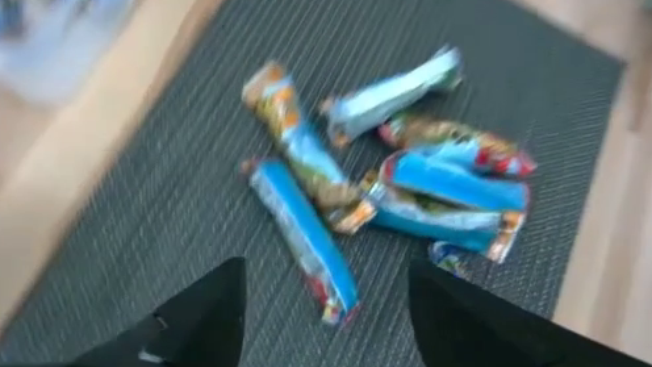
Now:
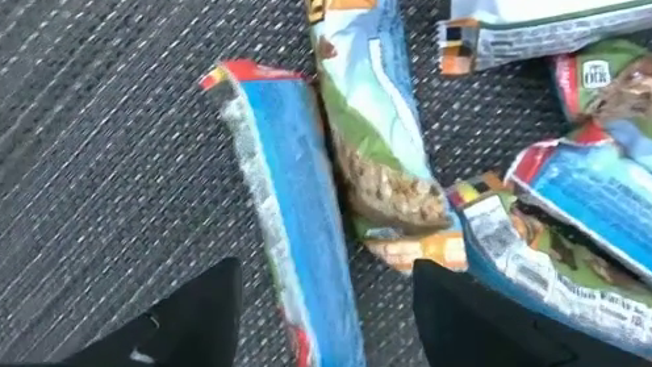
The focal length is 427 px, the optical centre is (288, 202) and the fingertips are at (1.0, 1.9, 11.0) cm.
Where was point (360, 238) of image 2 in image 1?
[329, 223]
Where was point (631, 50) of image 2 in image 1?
[405, 114]
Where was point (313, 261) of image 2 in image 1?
[312, 231]
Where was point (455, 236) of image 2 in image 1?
[368, 206]
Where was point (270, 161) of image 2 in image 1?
[278, 191]
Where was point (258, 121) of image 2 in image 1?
[269, 177]
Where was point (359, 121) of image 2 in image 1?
[310, 167]
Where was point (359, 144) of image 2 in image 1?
[313, 175]
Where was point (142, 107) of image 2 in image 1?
[210, 190]
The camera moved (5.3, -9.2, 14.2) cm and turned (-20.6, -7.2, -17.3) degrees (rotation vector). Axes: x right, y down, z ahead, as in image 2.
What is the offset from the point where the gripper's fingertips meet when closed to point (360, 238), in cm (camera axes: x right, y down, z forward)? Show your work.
In image 1: (329, 223)
Lens distortion: small
Corrected for the turn = (329, 223) rotated by (20.6, 7.2, 17.3) degrees = (402, 87)
Parallax in y = 87 - 238 = -151 px
Pixels from centre = 87 - 202 = -115 px
Depth = (focal length * move down - pixels from centre * move ahead) / parallax = (427 * (-9.2) - (-115) * 14.2) / (-151) = (-3928.4 - (-1633)) / (-151) = -2295.4 / (-151) = 15.2 cm
Right of the camera = (x - centre x) * depth / focal length = (360 - 288) * 15.2 / 427 = 2.6 cm
Down from the camera = (y - centre y) * depth / focal length = (238 - 202) * 15.2 / 427 = 1.3 cm
Offset = (right, down, depth) - fingertips = (2.6, 1.3, 15.2) - (1.0, 1.9, 11.0) = (1.6, -0.6, 4.2) cm
Between the fingers? no
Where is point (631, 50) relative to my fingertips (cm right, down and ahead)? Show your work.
In image 1: (405, 114)
Lens distortion: small
Corrected for the turn = (405, 114) rotated by (20.6, 7.2, 17.3) degrees = (538, -15)
Parallax in x = 538 - 631 = -93 px
Pixels from centre = 538 - 288 = 250 px
Depth = (focal length * move right - pixels from centre * move ahead) / parallax = (427 * 5.3 - 250 * 14.2) / (-93) = (2263.1 - 3550) / (-93) = -1286.9 / (-93) = 13.8 cm
Right of the camera = (x - centre x) * depth / focal length = (631 - 288) * 13.8 / 427 = 11.1 cm
Down from the camera = (y - centre y) * depth / focal length = (50 - 202) * 13.8 / 427 = -4.9 cm
Offset = (right, down, depth) - fingertips = (11.1, -4.9, 13.8) - (1.0, 1.9, 11.0) = (10.1, -6.8, 2.8) cm
Between the fingers? no
